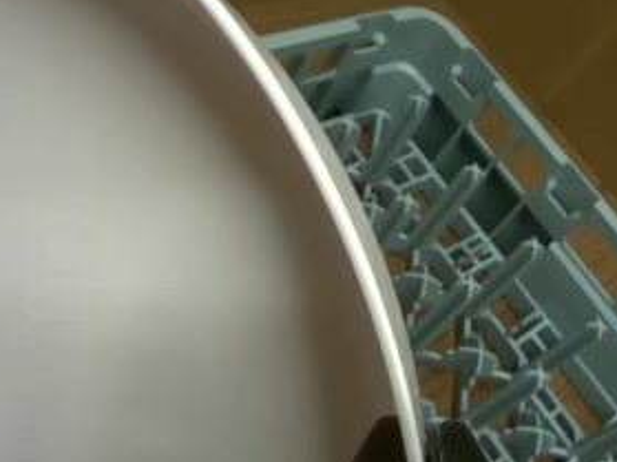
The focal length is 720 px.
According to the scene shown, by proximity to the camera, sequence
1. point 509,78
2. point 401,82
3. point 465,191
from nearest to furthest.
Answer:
point 465,191 → point 401,82 → point 509,78

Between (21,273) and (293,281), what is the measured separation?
0.049 meters

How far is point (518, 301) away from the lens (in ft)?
1.472

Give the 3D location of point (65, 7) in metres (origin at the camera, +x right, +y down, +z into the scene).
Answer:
(-0.035, -0.033, 0.111)

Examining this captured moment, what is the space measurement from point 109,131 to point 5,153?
0.019 meters

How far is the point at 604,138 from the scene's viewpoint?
542 mm

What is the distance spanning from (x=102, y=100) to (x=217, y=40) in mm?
28

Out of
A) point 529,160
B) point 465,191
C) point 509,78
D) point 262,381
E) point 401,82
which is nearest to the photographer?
point 262,381

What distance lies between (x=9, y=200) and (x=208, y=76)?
43 millimetres

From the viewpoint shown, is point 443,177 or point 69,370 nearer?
point 69,370

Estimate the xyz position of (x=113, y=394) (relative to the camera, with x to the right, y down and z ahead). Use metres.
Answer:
(-0.030, 0.026, 0.123)

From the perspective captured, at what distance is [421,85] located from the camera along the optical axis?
453 millimetres

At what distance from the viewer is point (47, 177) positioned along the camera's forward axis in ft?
0.395

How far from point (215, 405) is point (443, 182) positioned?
37.3 centimetres

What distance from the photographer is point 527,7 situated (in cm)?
55.5

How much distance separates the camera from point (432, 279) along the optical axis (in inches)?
15.99

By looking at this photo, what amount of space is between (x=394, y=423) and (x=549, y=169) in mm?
354

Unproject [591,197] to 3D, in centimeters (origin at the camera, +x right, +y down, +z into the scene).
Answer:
(16.2, -1.9, 39.2)

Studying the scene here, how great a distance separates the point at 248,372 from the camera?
111 millimetres

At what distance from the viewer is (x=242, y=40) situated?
0.089 metres

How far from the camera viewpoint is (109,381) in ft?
0.403

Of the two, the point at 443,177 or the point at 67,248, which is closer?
the point at 67,248

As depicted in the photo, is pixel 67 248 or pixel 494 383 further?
pixel 494 383
